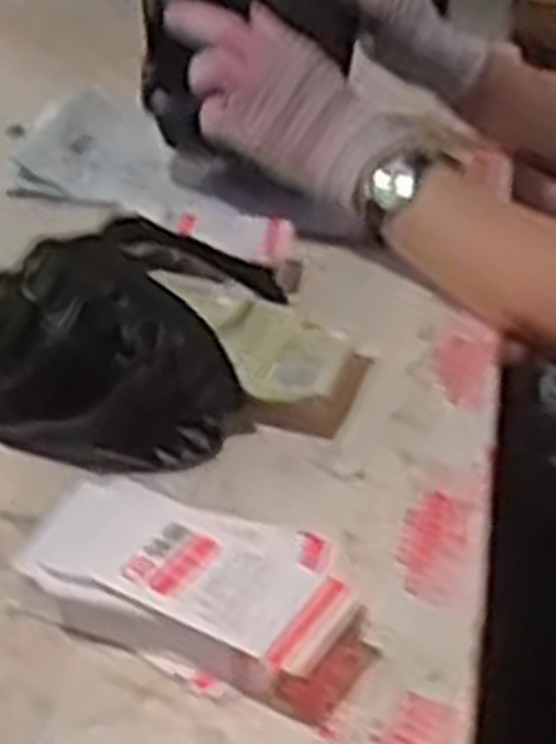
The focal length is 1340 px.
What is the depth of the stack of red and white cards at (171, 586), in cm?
52.1
